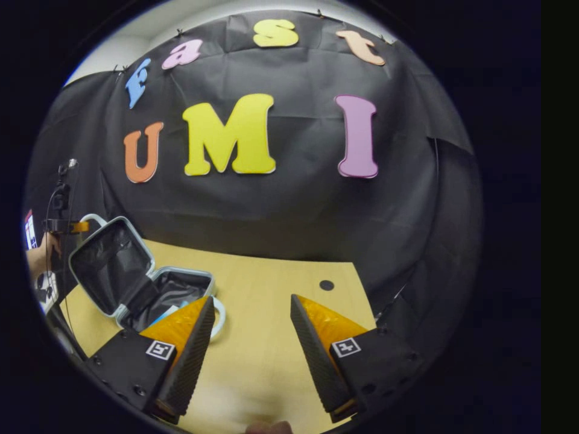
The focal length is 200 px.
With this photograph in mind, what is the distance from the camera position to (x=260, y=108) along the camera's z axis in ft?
2.105

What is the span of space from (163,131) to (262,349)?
3.278 ft

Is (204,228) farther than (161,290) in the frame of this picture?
Yes

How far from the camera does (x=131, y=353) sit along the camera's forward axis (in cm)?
4.4

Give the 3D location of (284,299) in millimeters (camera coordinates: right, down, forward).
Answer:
(-5, 299, 594)

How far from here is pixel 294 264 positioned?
80.7 cm

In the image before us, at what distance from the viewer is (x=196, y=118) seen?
0.641 m

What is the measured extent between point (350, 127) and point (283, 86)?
30.8cm

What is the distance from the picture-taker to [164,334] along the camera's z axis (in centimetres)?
7.4

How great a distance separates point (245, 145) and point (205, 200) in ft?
0.987

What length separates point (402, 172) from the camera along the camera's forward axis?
27.94 inches

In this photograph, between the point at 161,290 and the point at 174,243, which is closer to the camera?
the point at 161,290

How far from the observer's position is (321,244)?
80.8 cm

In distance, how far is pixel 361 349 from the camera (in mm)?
69

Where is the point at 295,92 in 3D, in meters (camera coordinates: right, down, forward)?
(0.056, -0.541, 0.622)

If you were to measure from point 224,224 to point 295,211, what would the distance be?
0.298 metres

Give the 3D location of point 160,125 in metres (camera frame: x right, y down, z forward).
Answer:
(-0.538, -0.496, 0.662)

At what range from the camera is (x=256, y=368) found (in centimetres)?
32.3

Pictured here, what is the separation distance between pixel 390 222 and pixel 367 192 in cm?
18.4

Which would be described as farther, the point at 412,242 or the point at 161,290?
the point at 412,242

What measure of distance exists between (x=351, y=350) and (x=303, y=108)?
2.556 feet
